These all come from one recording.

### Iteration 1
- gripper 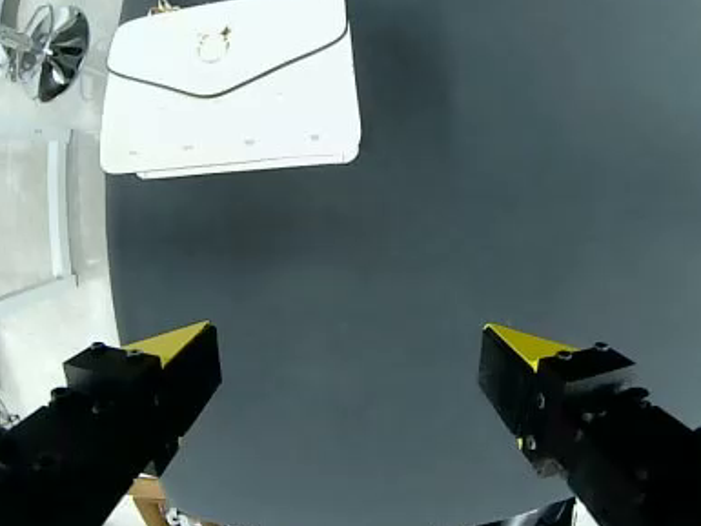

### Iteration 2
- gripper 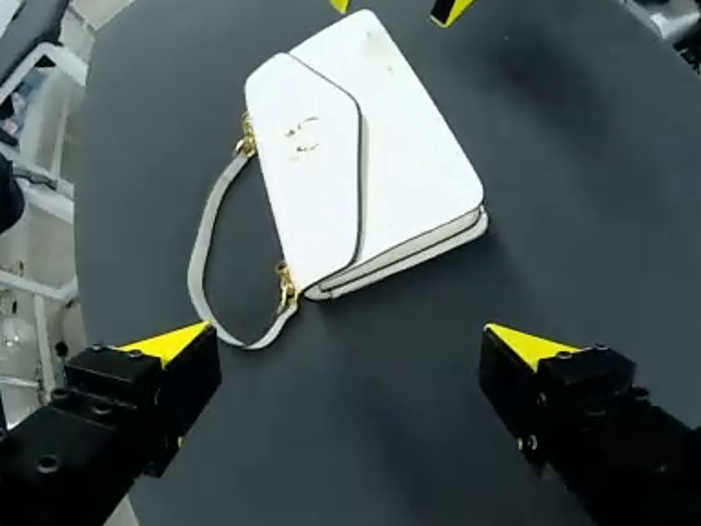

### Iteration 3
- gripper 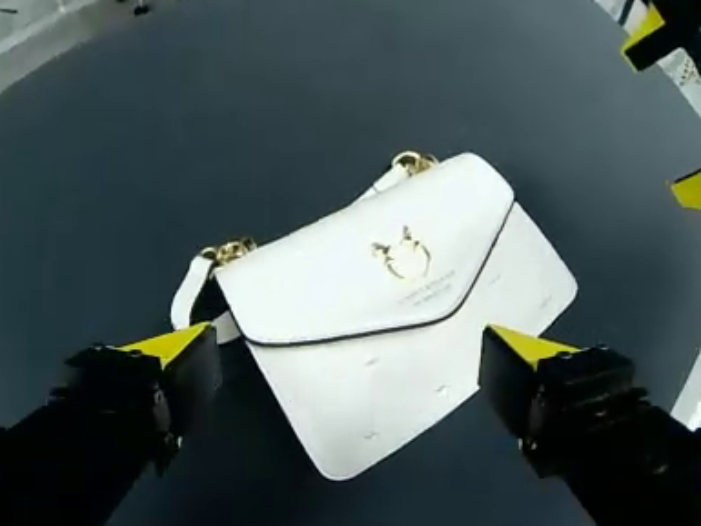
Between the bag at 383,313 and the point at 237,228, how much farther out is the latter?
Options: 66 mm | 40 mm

66 mm

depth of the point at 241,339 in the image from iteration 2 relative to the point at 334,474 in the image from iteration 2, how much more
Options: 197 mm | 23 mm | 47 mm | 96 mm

47 mm

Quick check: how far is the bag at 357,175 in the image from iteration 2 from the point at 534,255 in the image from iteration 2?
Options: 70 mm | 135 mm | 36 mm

135 mm

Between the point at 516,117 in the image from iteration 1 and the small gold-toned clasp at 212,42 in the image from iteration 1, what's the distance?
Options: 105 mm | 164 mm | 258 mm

258 mm

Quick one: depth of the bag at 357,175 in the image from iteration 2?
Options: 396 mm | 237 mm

237 mm

